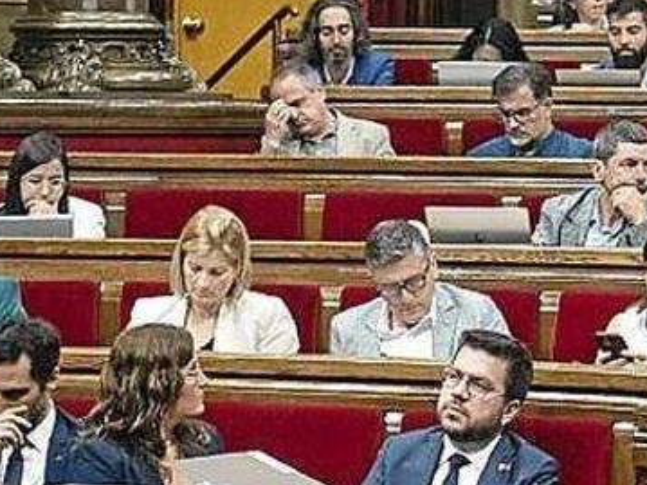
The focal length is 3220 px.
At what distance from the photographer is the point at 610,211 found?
877cm

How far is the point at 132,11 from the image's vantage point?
37.6 ft

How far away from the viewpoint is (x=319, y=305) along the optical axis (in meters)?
7.94

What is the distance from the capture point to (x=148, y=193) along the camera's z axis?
960 centimetres

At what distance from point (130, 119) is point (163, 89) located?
15.8 inches

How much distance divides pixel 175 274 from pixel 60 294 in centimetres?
56

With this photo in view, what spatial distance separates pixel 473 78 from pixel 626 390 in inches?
229

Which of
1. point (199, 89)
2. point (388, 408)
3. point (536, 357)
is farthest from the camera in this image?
point (199, 89)

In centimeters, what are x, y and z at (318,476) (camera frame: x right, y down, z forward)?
(-1, 48, 653)

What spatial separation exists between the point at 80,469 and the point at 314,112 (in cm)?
435

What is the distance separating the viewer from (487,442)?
6.14m

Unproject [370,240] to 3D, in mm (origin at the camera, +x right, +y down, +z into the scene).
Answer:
(109, -4, 7531)

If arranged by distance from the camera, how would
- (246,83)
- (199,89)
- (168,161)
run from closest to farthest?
1. (168,161)
2. (199,89)
3. (246,83)

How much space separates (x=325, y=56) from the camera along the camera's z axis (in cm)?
1209

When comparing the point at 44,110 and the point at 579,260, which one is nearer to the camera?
the point at 579,260

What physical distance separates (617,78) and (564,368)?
581 cm

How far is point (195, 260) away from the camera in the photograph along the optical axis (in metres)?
7.61

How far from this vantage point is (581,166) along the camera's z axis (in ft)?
30.2

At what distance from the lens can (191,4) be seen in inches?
708

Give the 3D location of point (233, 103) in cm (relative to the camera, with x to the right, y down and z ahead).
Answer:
(-32, -49, 1141)

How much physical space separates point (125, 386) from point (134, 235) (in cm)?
355

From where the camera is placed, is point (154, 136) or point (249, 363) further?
point (154, 136)

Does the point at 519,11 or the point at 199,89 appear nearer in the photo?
the point at 199,89
